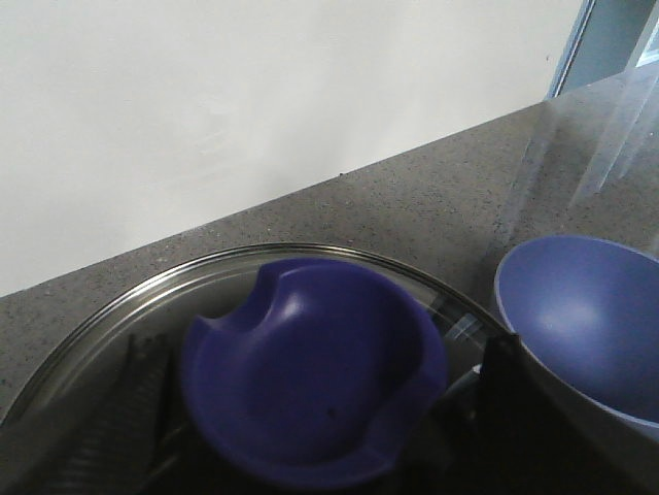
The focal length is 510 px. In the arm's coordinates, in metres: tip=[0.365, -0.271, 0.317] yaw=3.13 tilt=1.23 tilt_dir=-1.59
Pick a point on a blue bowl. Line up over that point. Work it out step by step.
Blue bowl: pixel (310, 384)
Spot straight below the gripper: (327, 383)
Offset right in the image ≈ -0.004 m
Offset up in the image ≈ 0.000 m
Image right, in the arm's axes = (cos(yaw), sin(yaw)) = (cos(3.13), sin(3.13)) = (-1.000, 0.012)
Image up, in the arm's axes = (-sin(yaw), cos(yaw)) = (-0.012, -1.000)
Move = offset right × image right + offset up × image up = -0.004 × (-1.000, 0.012) + 0.000 × (-0.012, -1.000) = (0.004, 0.000) m
Goal = tip + move = (0.365, -0.271) + (0.004, 0.000) = (0.369, -0.271) m
Length of the move = √(0.004² + 0.000²) = 0.004 m
Already lined up (within 0.02 m)? 0.004 < 0.02, so yes
